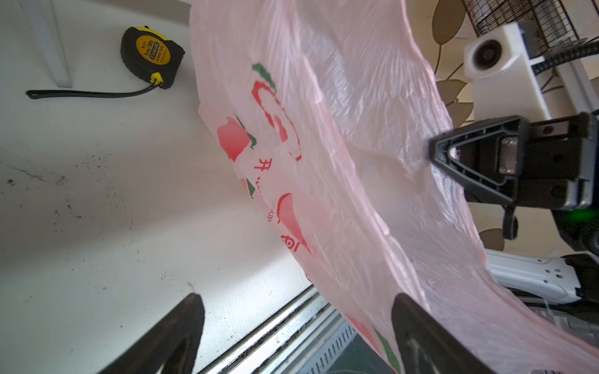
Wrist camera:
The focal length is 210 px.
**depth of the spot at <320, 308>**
About 15.6 inches

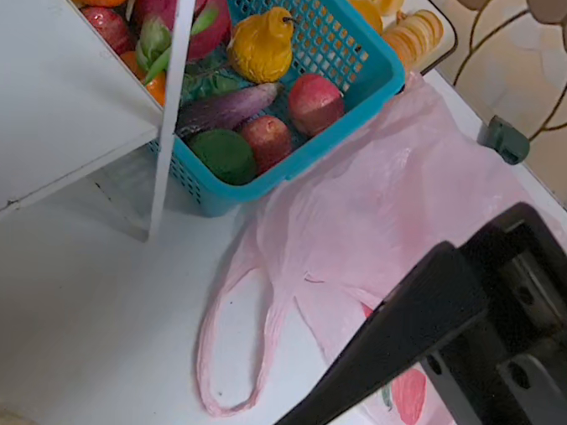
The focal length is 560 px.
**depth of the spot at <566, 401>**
About 5.0 inches

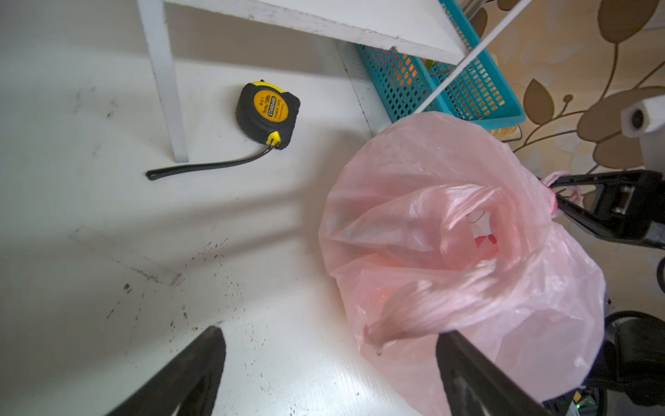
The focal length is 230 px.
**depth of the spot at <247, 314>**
About 8.7 inches

